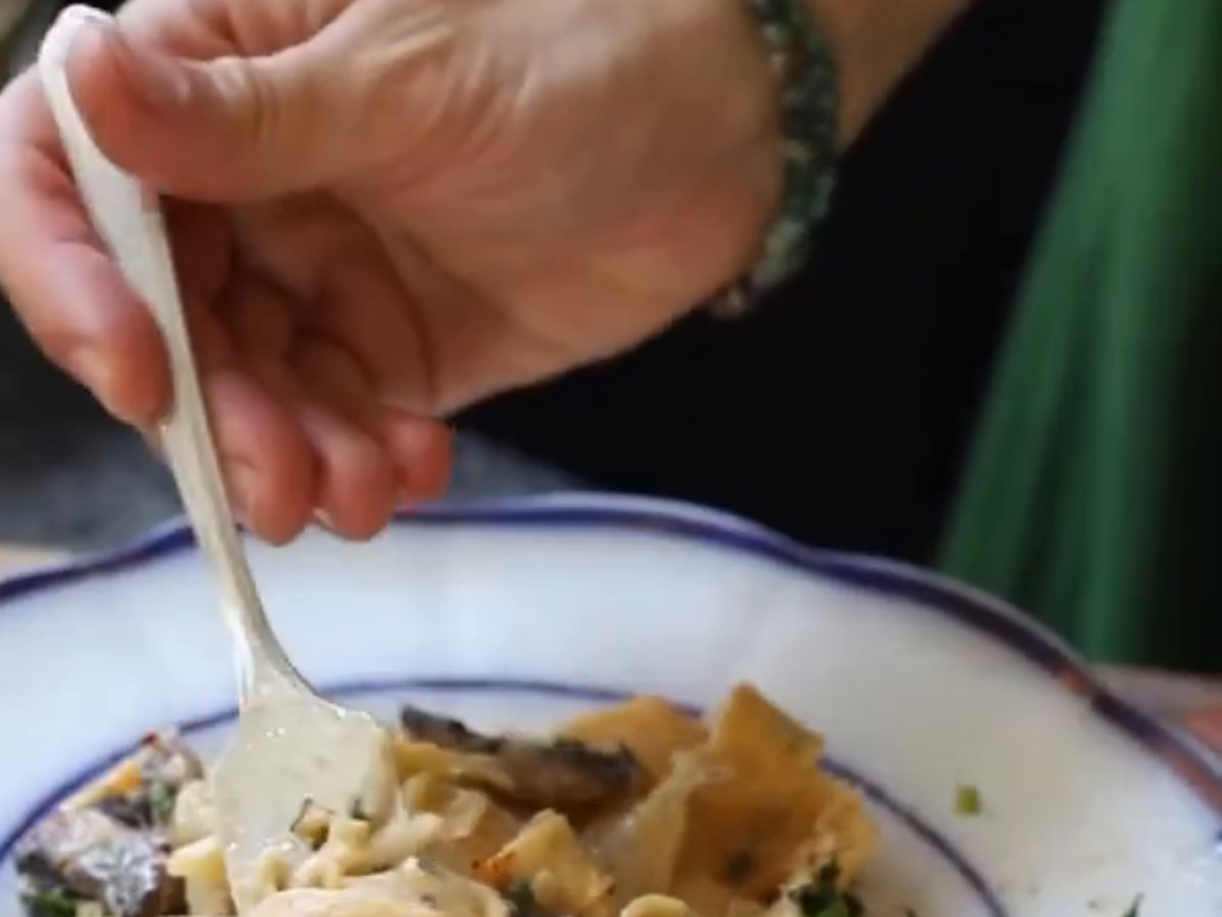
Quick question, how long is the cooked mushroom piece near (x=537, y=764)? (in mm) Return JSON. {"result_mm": 40}
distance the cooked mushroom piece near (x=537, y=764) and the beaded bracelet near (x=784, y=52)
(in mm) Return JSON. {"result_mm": 142}
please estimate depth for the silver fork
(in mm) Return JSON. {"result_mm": 600}
